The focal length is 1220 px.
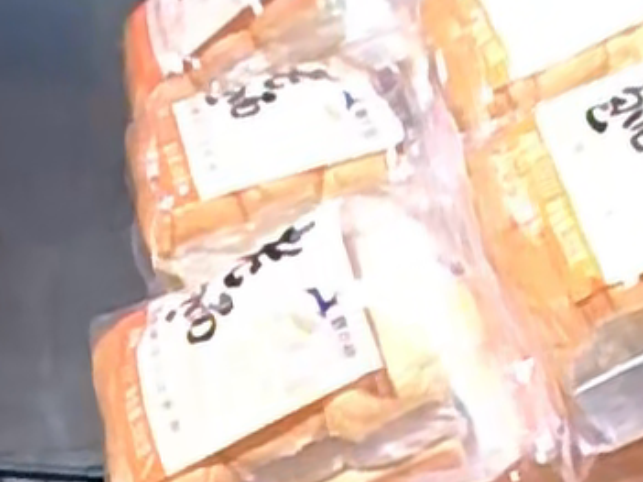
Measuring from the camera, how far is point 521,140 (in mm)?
609

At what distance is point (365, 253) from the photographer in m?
0.626

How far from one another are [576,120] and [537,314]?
103 millimetres

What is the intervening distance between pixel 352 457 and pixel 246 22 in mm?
378

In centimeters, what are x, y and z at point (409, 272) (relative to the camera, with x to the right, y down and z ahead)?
(4.5, 1.6, 63.6)

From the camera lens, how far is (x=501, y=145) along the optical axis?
62.0 centimetres

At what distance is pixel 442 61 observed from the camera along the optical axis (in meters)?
0.725

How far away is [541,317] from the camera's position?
540 mm

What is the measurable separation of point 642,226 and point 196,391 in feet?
0.697

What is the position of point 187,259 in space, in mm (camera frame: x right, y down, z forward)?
(-78, 11, 711)

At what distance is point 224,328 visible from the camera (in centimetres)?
57.9

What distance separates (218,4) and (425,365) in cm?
41.4

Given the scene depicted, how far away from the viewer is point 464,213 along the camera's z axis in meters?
0.672

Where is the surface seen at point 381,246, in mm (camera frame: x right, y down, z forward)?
(30, 3, 630)

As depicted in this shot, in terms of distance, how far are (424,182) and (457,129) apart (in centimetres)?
3.3

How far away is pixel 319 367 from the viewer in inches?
22.12

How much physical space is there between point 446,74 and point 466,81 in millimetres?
18

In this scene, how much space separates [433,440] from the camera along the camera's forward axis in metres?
0.581
